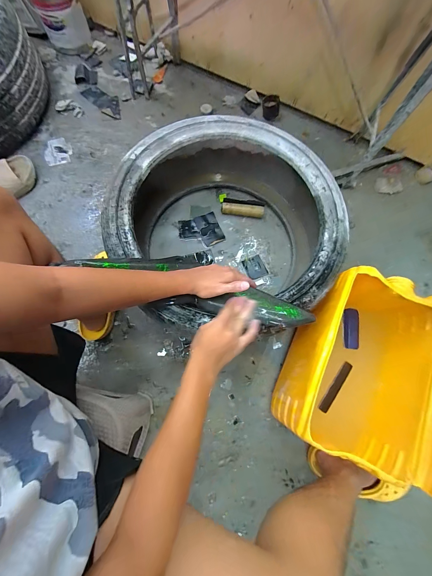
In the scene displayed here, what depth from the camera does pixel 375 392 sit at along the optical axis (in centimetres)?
57.5

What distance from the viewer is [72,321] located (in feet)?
1.990

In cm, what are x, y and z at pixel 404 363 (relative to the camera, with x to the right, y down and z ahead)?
(45.0, 18.1, 56.9)

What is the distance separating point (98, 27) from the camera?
0.972m

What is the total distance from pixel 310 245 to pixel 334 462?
23.06 inches

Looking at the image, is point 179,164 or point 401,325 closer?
point 401,325

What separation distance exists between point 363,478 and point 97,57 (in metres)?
1.590

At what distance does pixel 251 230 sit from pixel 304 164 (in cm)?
25.3

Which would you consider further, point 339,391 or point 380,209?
point 380,209

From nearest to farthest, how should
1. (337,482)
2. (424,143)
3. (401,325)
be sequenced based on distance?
(337,482), (401,325), (424,143)

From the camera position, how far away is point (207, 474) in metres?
0.605

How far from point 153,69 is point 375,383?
1381 mm

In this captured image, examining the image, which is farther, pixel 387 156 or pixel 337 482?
pixel 387 156

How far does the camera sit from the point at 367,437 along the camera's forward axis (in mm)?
541

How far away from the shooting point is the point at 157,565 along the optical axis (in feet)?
0.795

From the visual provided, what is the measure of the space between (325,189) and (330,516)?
2.203ft

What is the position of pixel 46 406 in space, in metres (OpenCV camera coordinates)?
(-0.203, 0.142, 0.286)

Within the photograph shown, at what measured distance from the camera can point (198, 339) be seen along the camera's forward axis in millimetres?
414

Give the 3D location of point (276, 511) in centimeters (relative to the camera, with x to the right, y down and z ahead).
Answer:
(10.8, 39.8, 42.5)

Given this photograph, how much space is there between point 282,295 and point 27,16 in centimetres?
130.5

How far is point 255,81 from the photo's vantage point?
0.959 m

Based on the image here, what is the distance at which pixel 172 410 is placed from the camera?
365 millimetres

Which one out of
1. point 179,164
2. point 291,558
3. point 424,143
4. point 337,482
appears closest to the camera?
point 291,558
